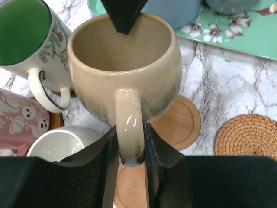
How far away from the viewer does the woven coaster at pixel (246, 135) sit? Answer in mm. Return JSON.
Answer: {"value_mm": 245}
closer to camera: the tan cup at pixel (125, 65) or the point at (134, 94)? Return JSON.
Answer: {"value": "point at (134, 94)"}
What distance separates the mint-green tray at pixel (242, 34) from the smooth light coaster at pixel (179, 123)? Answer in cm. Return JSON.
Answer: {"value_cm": 18.3}
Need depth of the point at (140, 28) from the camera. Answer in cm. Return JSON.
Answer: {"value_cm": 16.5}
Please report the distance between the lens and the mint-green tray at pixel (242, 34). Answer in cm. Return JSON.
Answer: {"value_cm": 27.9}
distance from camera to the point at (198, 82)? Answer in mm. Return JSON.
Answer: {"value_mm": 278}
